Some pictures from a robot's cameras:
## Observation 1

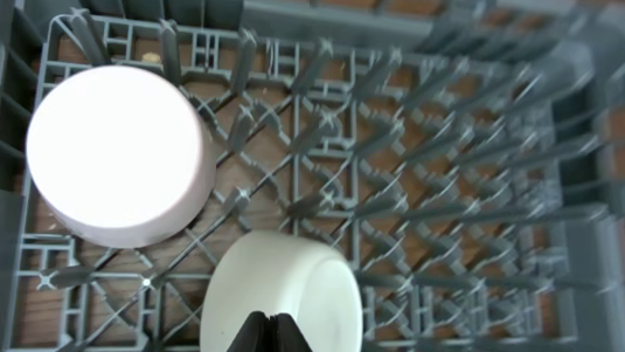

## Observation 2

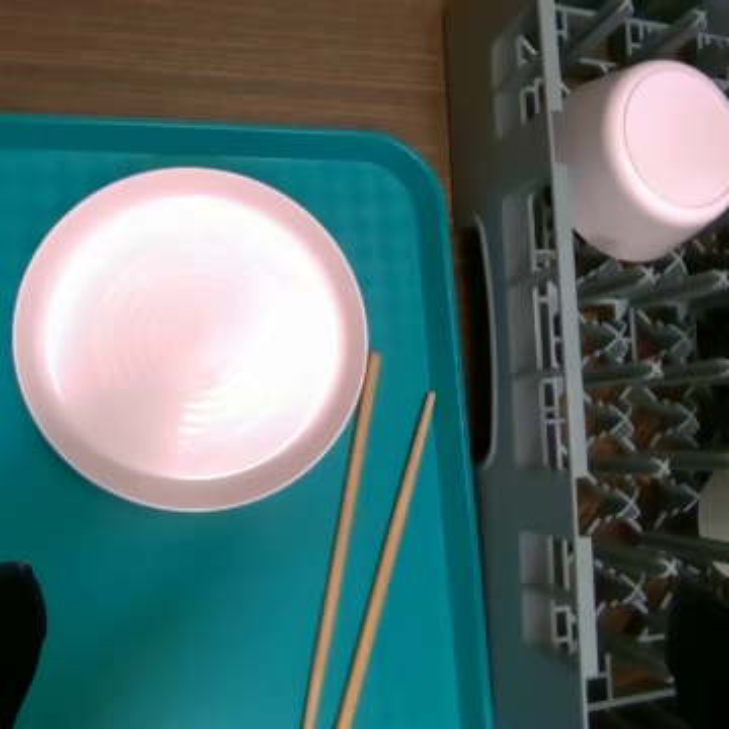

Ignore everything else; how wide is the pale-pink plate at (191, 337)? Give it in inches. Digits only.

7.4

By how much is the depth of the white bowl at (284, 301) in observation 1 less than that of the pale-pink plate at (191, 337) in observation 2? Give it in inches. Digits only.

7.0

